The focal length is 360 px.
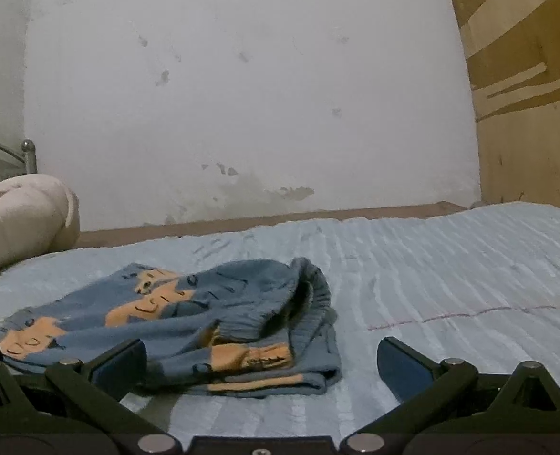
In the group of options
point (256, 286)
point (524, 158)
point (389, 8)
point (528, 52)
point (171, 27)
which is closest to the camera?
point (256, 286)

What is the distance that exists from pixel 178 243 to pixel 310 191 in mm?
922

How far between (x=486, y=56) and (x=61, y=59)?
2.097 meters

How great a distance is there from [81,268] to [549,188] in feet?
3.852

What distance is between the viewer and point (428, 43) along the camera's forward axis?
1.333 metres

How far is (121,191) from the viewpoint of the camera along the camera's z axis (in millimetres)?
1654

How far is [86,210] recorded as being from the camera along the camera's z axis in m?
1.702

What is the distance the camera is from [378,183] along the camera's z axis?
57.94 inches

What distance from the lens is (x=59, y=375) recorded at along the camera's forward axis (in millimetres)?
74

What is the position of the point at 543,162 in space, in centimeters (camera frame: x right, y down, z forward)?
(77.9, -20.7, 83.2)

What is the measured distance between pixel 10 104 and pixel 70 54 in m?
0.448

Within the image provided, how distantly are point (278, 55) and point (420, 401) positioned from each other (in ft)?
5.233

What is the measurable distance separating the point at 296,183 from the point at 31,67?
5.750ft

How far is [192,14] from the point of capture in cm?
146.3

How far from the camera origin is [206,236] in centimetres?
72.9

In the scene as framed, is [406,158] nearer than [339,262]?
No

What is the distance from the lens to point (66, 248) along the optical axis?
100.7 cm

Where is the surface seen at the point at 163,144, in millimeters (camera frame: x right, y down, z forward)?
(-541, -395, 1585)

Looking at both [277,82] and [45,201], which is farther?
[277,82]

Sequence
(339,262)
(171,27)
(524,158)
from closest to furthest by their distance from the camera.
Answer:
(339,262)
(524,158)
(171,27)

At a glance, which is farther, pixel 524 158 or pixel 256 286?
pixel 524 158

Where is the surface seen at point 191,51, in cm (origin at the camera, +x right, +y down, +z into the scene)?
(-40.0, -83.1, 149.6)

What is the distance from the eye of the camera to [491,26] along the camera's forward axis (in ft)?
3.208
